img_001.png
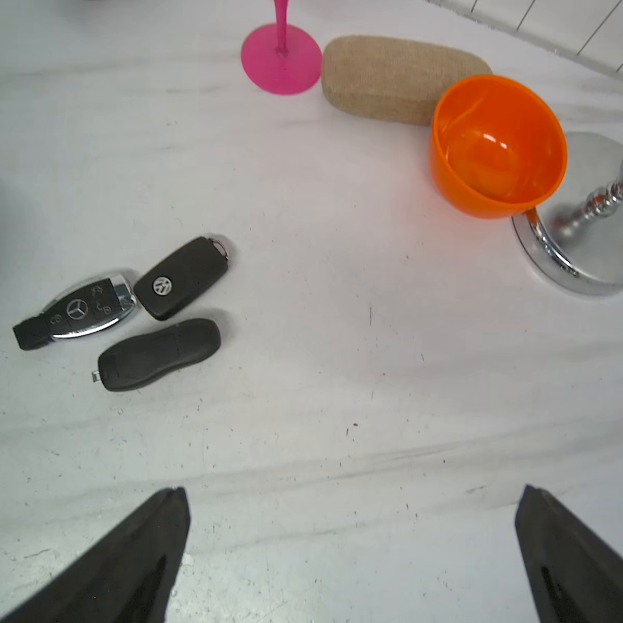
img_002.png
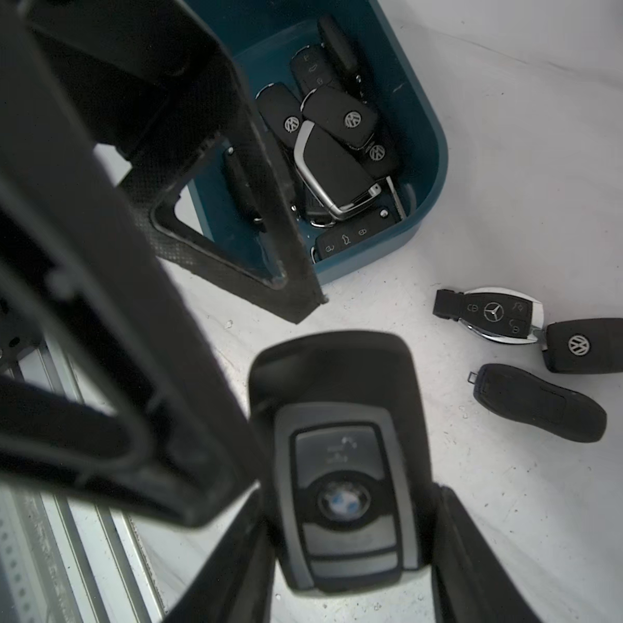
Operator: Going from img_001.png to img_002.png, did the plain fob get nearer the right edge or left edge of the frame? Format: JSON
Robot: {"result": "right edge"}
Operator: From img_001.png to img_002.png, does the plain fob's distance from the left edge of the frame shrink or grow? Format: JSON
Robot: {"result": "grow"}
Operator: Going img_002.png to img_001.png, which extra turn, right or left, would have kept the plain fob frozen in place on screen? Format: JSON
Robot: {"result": "left"}
